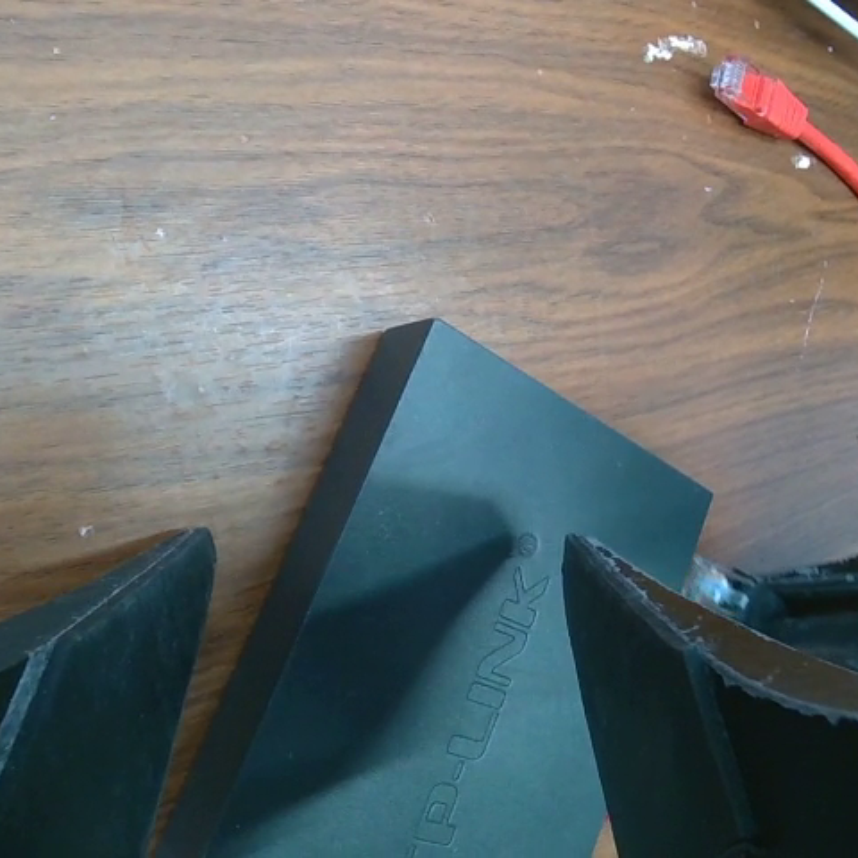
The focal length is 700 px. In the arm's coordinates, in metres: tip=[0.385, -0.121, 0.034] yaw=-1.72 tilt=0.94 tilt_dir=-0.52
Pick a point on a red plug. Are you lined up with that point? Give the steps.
Red plug: at (757, 97)
Going straight down, the gripper lands at: (385, 549)
Offset right in the picture ≈ 0.134 m
Offset up in the picture ≈ 0.133 m
Picture right, in the arm's axes = (cos(yaw), sin(yaw)) = (cos(-1.72), sin(-1.72)) = (-0.149, -0.989)
Picture up, in the arm's axes = (-sin(yaw), cos(yaw)) = (0.989, -0.149)
Move = offset right × picture right + offset up × picture up = 0.134 × (-0.149, -0.989) + 0.133 × (0.989, -0.149) = (0.112, -0.152) m
New position = tip + move = (0.385, -0.121) + (0.112, -0.152) = (0.497, -0.273) m
Length of the move = √(0.112² + (-0.152)²) = 0.189 m
Lined up (within 0.02 m)? 0.189 ≥ 0.02, so no
